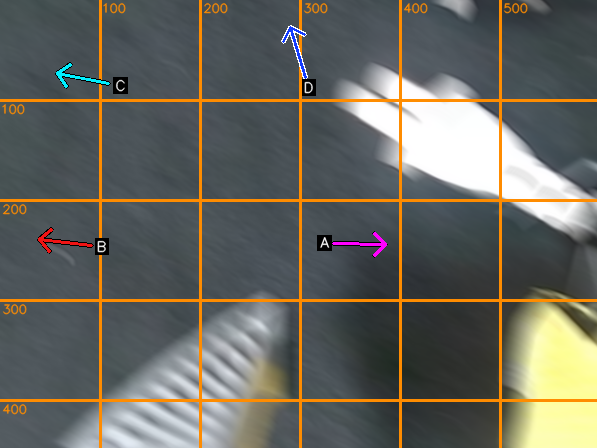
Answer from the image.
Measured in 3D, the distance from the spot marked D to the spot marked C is 75 mm.
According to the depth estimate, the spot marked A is 141 mm from the camera.
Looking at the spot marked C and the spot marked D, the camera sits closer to the spot marked D.
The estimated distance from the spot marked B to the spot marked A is 103 mm.
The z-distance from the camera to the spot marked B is 179 mm.
